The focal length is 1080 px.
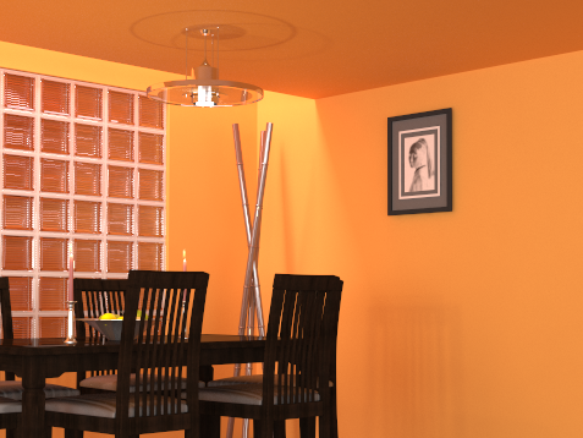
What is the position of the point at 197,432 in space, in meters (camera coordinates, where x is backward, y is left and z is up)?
(-3.25, 0.29, -0.65)

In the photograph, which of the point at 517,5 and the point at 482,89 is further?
the point at 482,89

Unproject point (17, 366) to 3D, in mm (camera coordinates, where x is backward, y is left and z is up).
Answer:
(-3176, 811, -436)

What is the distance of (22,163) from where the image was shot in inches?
186

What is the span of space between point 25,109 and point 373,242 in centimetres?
170

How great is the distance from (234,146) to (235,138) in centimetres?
30

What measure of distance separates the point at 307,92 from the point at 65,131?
1.17 metres

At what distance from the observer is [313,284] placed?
3559mm

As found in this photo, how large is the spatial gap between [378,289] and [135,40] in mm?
1671

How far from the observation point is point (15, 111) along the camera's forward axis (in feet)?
15.5

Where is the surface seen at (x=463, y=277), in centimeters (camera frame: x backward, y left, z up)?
(-472, -75, -25)

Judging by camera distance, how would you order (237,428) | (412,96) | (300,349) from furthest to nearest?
(237,428) > (412,96) > (300,349)

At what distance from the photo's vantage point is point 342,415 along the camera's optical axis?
518cm

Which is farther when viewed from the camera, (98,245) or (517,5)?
(98,245)

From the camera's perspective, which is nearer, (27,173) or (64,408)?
(64,408)

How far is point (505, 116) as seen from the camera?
462 centimetres

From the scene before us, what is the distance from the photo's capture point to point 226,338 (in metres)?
3.93

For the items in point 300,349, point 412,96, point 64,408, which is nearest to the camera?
point 64,408

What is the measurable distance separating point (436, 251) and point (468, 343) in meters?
0.44

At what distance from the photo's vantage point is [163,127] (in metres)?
5.30

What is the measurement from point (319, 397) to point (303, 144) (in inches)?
80.8

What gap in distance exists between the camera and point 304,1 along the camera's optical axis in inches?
144

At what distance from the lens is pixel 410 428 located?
4884 millimetres
